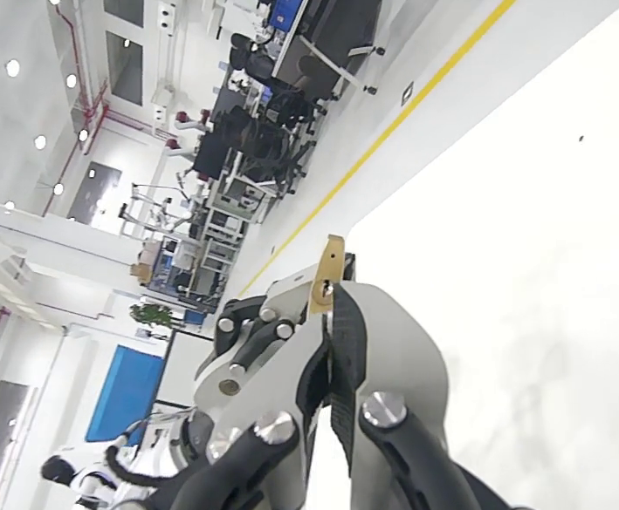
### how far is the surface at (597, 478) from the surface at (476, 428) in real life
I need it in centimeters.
11.1 centimeters

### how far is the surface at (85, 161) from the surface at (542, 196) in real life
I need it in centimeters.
814.1 centimeters

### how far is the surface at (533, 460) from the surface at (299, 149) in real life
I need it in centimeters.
508.8 centimeters

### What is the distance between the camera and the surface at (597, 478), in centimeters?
23.0 centimeters

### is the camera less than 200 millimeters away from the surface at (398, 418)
yes

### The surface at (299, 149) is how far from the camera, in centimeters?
515.6 centimeters

